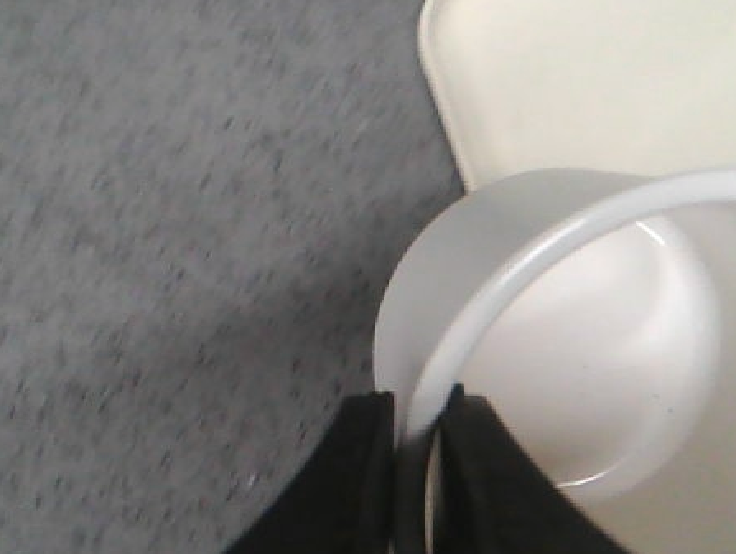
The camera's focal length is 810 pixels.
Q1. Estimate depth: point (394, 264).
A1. It's roughly 317 millimetres from the lens.

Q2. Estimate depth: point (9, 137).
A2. It's roughly 337 millimetres from the lens.

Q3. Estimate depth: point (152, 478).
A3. It's roughly 309 millimetres from the lens.

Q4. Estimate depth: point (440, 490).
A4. It's roughly 108 millimetres from the lens.

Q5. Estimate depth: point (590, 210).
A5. It's roughly 104 millimetres from the lens.

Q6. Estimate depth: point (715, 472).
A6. It's roughly 174 millimetres from the lens.

